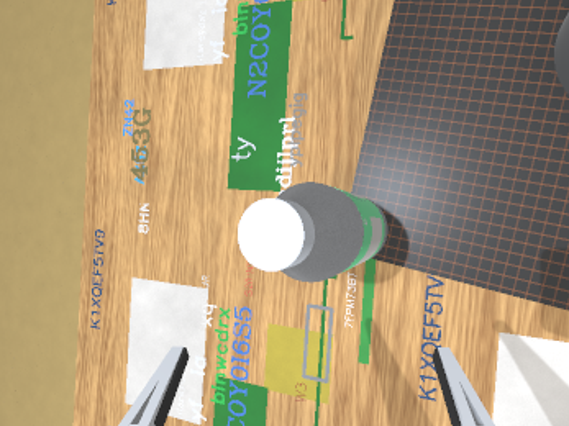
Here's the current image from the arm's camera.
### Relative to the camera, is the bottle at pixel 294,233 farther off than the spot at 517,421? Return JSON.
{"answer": false}

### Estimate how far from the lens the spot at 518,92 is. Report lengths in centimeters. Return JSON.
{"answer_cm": 24.2}

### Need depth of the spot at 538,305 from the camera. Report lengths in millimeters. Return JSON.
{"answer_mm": 233}

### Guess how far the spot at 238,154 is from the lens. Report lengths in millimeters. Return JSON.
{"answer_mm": 333}

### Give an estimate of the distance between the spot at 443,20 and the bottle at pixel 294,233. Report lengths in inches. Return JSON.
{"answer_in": 8.7}

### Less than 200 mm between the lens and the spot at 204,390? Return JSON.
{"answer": false}

